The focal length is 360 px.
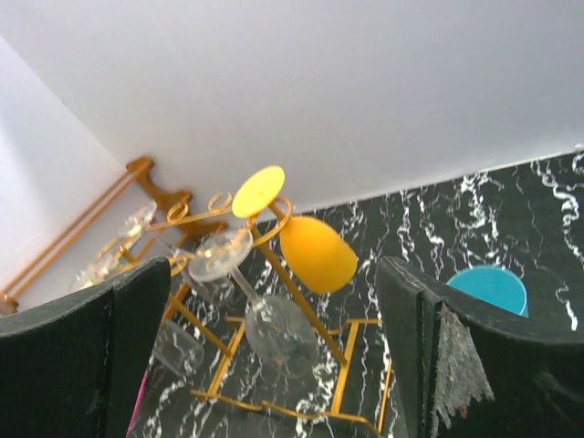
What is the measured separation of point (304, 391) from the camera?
58.3cm

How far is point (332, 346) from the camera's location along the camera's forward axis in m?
0.505

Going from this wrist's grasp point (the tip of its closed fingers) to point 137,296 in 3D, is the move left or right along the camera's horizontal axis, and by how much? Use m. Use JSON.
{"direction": "left", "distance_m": 0.042}

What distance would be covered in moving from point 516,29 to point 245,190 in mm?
536

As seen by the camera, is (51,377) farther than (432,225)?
No

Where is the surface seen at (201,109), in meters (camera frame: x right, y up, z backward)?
(-0.220, 0.272, -0.859)

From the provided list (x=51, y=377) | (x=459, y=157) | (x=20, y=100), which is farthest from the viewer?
(x=20, y=100)

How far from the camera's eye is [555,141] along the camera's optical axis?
69.2 cm

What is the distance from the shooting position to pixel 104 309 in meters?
0.094

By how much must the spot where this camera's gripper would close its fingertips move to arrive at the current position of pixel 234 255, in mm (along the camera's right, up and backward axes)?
(-46, -14, -185)

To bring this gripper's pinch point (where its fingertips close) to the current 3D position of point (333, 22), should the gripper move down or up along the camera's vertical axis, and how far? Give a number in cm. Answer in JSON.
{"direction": "up", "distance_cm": 38.6}

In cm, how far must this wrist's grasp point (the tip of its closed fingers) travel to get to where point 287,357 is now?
27.8

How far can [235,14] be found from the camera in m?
0.690

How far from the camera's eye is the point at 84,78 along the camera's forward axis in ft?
2.863

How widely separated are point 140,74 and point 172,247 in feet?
1.695

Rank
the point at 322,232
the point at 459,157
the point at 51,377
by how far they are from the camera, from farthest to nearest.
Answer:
1. the point at 459,157
2. the point at 322,232
3. the point at 51,377

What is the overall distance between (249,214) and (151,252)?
2.383ft

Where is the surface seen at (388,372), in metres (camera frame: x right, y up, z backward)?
(0.144, -0.227, -0.538)

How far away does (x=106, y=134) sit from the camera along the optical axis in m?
0.986

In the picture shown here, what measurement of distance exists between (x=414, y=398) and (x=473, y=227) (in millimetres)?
628

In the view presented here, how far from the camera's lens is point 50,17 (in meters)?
0.781

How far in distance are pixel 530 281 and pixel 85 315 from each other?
61.2 centimetres

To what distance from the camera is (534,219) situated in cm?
60.8

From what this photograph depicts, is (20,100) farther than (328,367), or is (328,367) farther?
(20,100)

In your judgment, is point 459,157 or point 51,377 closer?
point 51,377

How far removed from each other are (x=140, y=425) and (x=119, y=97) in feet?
2.457

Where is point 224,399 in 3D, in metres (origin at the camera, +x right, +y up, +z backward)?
(-0.116, -0.303, -0.612)
